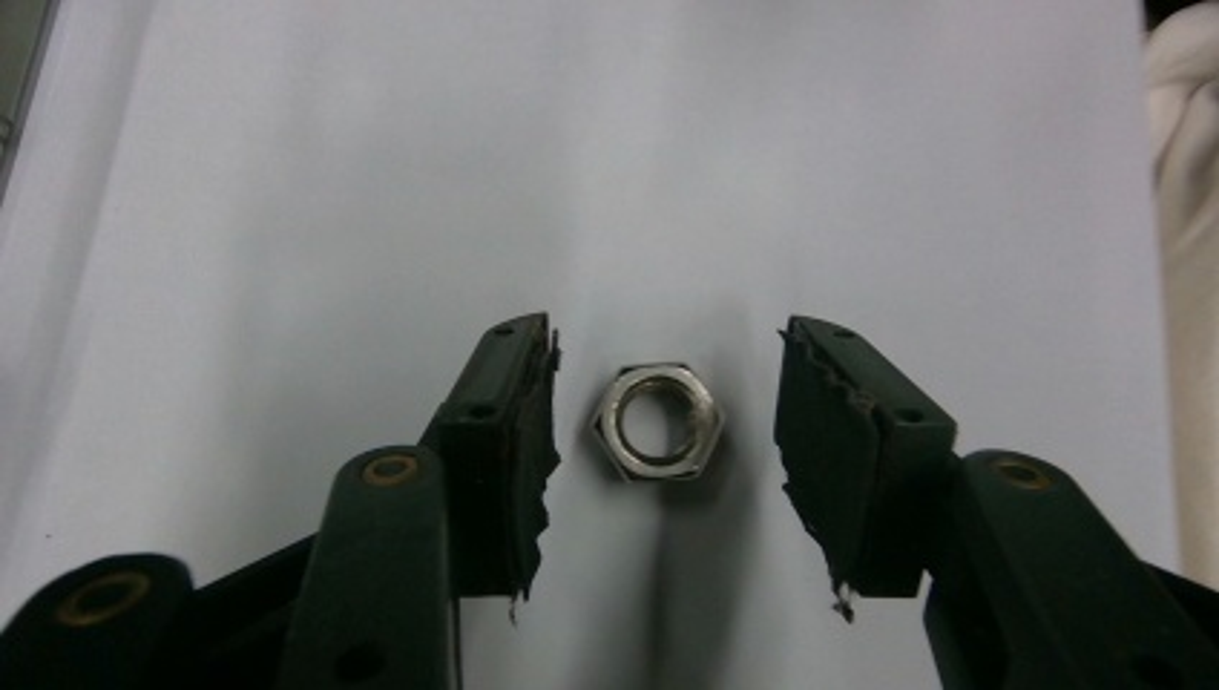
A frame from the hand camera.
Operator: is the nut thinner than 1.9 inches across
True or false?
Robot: True
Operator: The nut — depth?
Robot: 4.5 inches from the camera.
